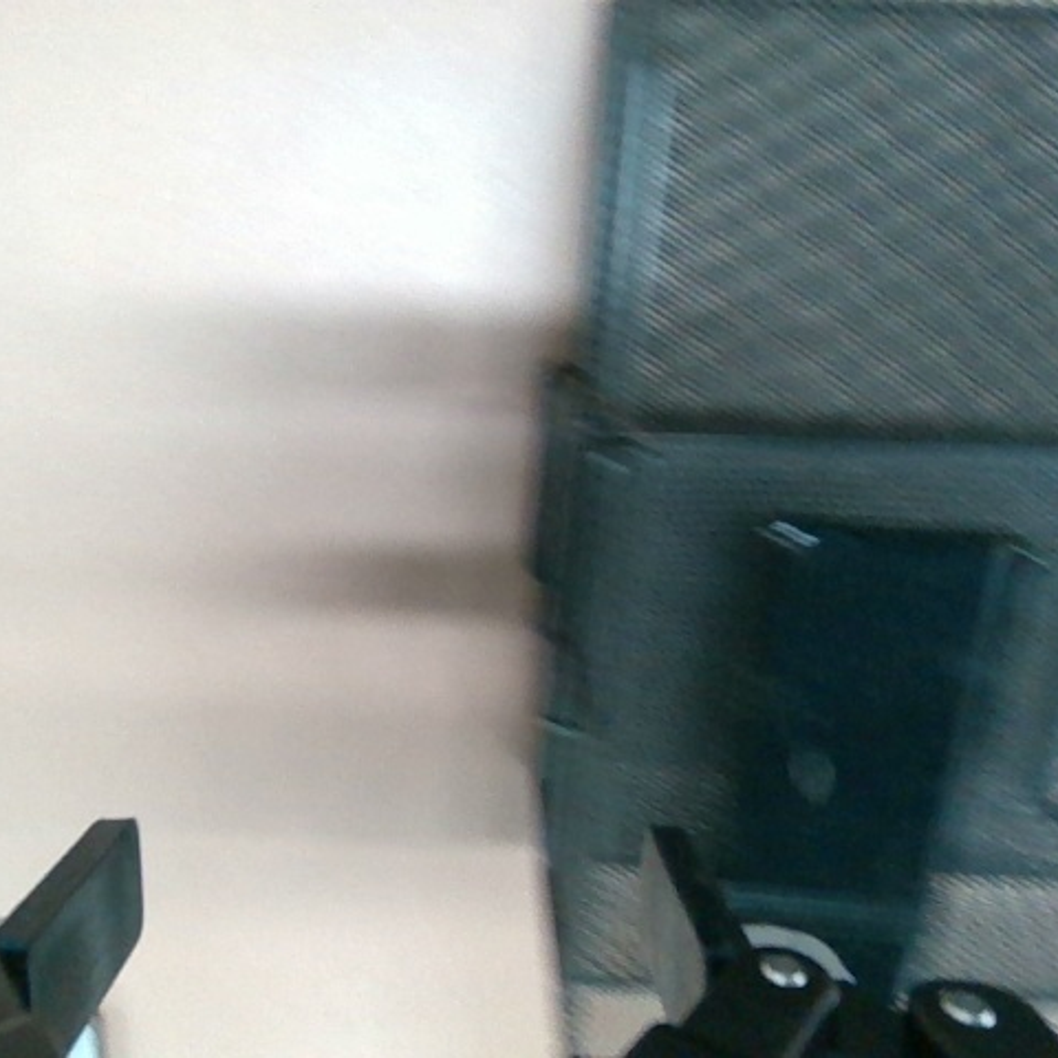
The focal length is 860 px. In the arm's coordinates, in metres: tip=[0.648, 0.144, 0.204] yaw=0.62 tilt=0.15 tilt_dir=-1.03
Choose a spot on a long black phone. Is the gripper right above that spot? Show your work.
Long black phone: pixel (869, 706)
Where the gripper would land: (430, 543)
Gap right in the image ≈ 0.131 m
Gap up in the image ≈ -0.013 m
Image right, in the arm's axes = (cos(yaw), sin(yaw)) = (cos(0.62), sin(0.62)) = (0.814, 0.581)
Image up, in the arm's axes = (-sin(yaw), cos(yaw)) = (-0.581, 0.814)
Move = gap right * image right + gap up * image up = 0.131 * (0.814, 0.581) + (-0.013) * (-0.581, 0.814) = (0.114, 0.066) m
New position = tip + move = (0.648, 0.144) + (0.114, 0.066) = (0.762, 0.210) m
Distance to move = sqrt(0.114^2 + 0.066^2) = 0.132 m
Lined up (within 0.02 m)? 0.132 >= 0.02, so no
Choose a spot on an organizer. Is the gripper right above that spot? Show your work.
Organizer: pixel (845, 243)
Where the gripper would land: (430, 543)
Gap right in the image ≈ 0.164 m
Gap up in the image ≈ 0.121 m
Image right, in the arm's axes = (cos(yaw), sin(yaw)) = (cos(0.62), sin(0.62)) = (0.814, 0.581)
Image up, in the arm's axes = (-sin(yaw), cos(yaw)) = (-0.581, 0.814)
Move = gap right * image right + gap up * image up = 0.164 * (0.814, 0.581) + 0.121 * (-0.581, 0.814) = (0.063, 0.194) m
New position = tip + move = (0.648, 0.144) + (0.063, 0.194) = (0.711, 0.338) m
Distance to move = sqrt(0.063^2 + 0.194^2) = 0.204 m
Lined up (within 0.02 m)? 0.204 >= 0.02, so no
